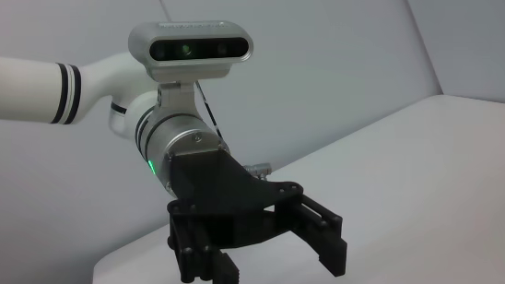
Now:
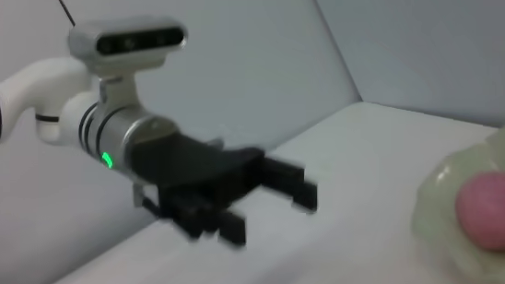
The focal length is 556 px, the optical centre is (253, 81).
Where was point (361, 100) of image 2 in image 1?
[441, 92]
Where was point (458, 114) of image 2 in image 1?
out of view
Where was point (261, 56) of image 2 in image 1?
[338, 39]
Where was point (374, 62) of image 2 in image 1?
[458, 50]
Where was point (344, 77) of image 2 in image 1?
[423, 68]
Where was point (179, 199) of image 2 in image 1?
moved
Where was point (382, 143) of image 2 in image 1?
[465, 131]
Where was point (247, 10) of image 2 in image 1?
out of view
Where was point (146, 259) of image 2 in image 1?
hidden
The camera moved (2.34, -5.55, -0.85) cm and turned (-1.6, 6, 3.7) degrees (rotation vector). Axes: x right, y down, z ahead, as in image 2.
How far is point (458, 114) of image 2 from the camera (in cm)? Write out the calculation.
Match in image 1: out of view, so can't triangulate
Depth ≈ 73.8 cm
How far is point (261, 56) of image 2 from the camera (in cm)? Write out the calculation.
Match in image 1: (338, 39)
Lens distortion: small
With the camera's turn undone = (338, 39) rotated by (1.6, -6, -3.7) degrees = (276, 20)
Shift in y = 20 - 56 = -36 px
Pixels from centre = 20 - 81 = -61 px
Depth = (focal length × move down - pixels from centre × move ahead) / shift = (556 × (-5.55) - (-61) × (-0.85)) / (-36) = (-3085.8 - 51.85) / (-36) = -3137.65 / (-36) = 87.2 cm
